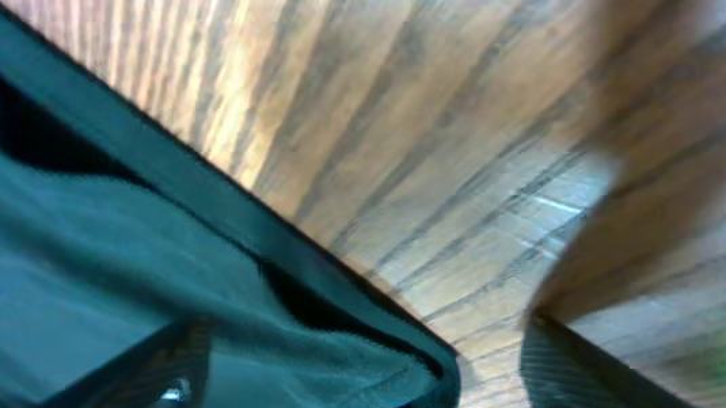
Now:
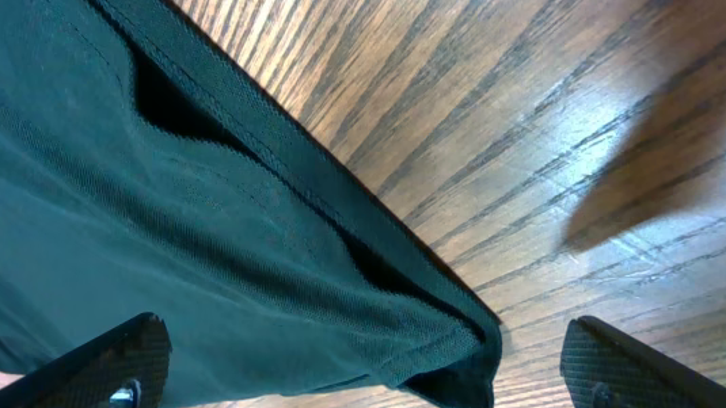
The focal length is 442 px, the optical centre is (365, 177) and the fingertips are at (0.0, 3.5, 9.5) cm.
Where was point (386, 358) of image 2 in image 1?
[341, 397]
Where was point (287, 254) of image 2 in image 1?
[215, 291]
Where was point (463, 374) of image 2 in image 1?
out of view
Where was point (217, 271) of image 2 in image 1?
[151, 312]
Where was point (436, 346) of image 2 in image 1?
[390, 384]
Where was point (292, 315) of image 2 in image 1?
[233, 356]
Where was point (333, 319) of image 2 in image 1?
[276, 359]
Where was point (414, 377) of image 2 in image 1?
out of view
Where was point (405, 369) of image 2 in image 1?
out of view
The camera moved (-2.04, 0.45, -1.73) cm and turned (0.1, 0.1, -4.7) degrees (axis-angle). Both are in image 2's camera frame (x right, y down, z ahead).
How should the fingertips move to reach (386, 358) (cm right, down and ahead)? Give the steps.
In image 1: (341, 397)
Lens distortion: small
Corrected for the turn = (341, 397) rotated by (-0.1, -0.1, 4.7) degrees = (322, 395)
Parallax in x = 322 - 386 = -64 px
Pixels from centre = 322 - 365 = -43 px
Depth = (focal length * move right - pixels from centre * move ahead) / parallax = (442 * (-2.04) - (-43) * (-1.73)) / (-64) = (-901.68 - 74.39) / (-64) = -976.07 / (-64) = 15.3 cm
Right of the camera = (x - centre x) * depth / focal length = (386 - 365) * 15.3 / 442 = 0.7 cm
Down from the camera = (y - centre y) * depth / focal length = (358 - 177) * 15.3 / 442 = 6.3 cm
From the fingertips = (right, down, depth) - fingertips = (0.7, 6.3, 15.3) - (0.0, 3.5, 9.5) = (0.7, 2.8, 5.8) cm
If I closed now, would that point be between the fingertips? no
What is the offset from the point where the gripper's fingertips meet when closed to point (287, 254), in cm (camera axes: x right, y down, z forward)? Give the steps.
In image 1: (215, 291)
Lens distortion: small
Corrected for the turn = (215, 291) rotated by (-0.1, -0.1, 4.7) degrees = (205, 279)
Parallax in x = 205 - 287 = -82 px
Pixels from centre = 205 - 365 = -160 px
Depth = (focal length * move right - pixels from centre * move ahead) / parallax = (442 * (-2.04) - (-160) * (-1.73)) / (-82) = (-901.68 - 276.8) / (-82) = -1178.48 / (-82) = 14.4 cm
Right of the camera = (x - centre x) * depth / focal length = (287 - 365) * 14.4 / 442 = -2.5 cm
Down from the camera = (y - centre y) * depth / focal length = (254 - 177) * 14.4 / 442 = 2.5 cm
From the fingertips = (right, down, depth) - fingertips = (-2.5, 2.5, 14.4) - (0.0, 3.5, 9.5) = (-2.5, -1.0, 4.9) cm
If I closed now, would that point be between the fingertips? no
